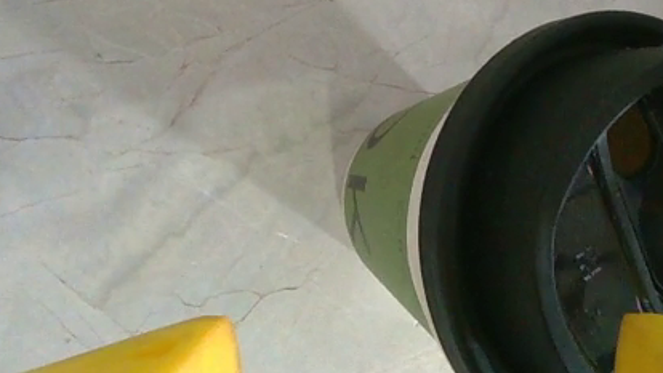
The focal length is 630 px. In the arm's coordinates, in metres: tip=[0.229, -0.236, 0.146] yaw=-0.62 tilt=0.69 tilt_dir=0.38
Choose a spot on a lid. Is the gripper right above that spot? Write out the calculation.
Lid: at (610, 226)
Spot straight below the gripper: (269, 258)
Gap right in the picture ≈ 0.040 m
Gap up in the picture ≈ 0.016 m
Picture right, in the arm's axes = (cos(yaw), sin(yaw)) = (cos(-0.62), sin(-0.62)) = (0.814, -0.581)
Picture up, in the arm's axes = (-sin(yaw), cos(yaw)) = (0.581, 0.814)
Move = gap right · picture right + gap up · picture up = 0.040 · (0.814, -0.581) + 0.016 · (0.581, 0.814) = (0.042, -0.010) m
Goal = tip + move = (0.229, -0.236) + (0.042, -0.010) = (0.271, -0.246) m
Length of the move = √(0.042² + (-0.010)²) = 0.043 m
Lined up (within 0.02 m)? 0.043 ≥ 0.02, so no
